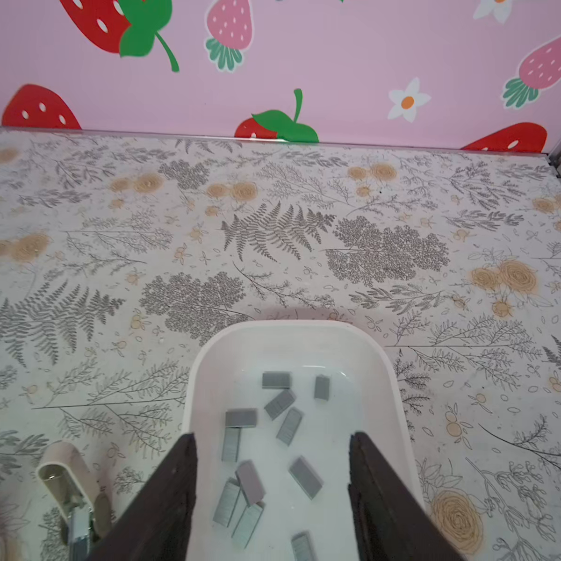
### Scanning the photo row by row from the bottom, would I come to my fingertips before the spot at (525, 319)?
Yes.

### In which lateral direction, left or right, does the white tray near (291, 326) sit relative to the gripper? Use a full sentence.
Aligning the TCP with the white tray near (291, 326) requires a shift to the right.

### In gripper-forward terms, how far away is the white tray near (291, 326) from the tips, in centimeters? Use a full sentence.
Projected onto the approach axis, the distance from the fingertips to the white tray near (291, 326) comes to 16 centimeters.

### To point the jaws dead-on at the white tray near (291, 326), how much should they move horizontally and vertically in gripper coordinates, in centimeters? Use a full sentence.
The alignment correction needed for the white tray near (291, 326) in the gripper's own frame is 2 centimeters to the right and 7 centimeters down.

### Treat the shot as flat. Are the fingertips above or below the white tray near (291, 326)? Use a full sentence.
In the shot, the fingertips are below the white tray near (291, 326).

